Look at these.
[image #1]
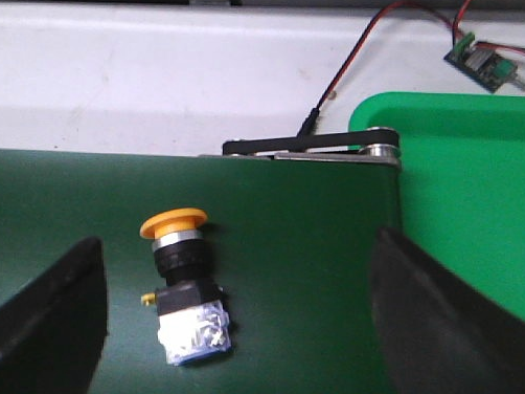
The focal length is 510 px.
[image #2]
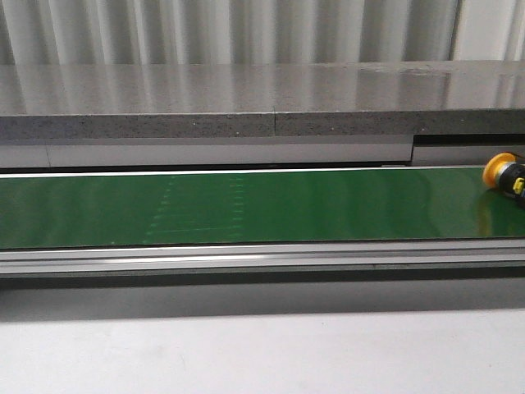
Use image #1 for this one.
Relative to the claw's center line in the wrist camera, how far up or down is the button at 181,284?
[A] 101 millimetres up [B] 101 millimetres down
[B] 101 millimetres down
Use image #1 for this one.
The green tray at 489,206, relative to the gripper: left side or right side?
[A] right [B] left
[A] right
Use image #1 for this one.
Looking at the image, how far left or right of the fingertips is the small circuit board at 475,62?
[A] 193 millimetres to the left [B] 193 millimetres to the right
[B] 193 millimetres to the right
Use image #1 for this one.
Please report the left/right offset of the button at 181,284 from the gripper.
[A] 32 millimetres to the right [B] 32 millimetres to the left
[B] 32 millimetres to the left
